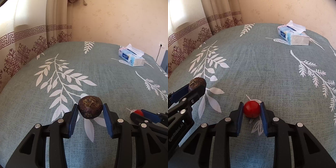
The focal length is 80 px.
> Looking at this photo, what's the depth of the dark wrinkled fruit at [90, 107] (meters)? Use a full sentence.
The dark wrinkled fruit at [90, 107] is at a depth of 0.107 metres.
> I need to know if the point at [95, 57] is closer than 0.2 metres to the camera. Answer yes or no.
No
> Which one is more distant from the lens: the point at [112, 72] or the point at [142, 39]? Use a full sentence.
Seen from the camera, of the point at [112, 72] and the point at [142, 39] the further one is the point at [142, 39].
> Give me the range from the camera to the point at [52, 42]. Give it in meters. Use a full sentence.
The z-distance from the camera to the point at [52, 42] is 0.514 metres.
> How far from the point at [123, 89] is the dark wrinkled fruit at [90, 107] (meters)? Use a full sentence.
The segment joining the dark wrinkled fruit at [90, 107] and the point at [123, 89] has a length of 0.144 metres.
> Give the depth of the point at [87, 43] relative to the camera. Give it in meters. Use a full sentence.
Along the camera's viewing axis, the point at [87, 43] is 0.458 metres out.
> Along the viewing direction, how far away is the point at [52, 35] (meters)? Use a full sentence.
From where the picture was taken, the point at [52, 35] is about 0.482 metres away.
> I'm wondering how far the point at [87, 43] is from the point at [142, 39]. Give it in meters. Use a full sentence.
Measured in 3D, the distance from the point at [142, 39] to the point at [87, 43] is 1.012 metres.
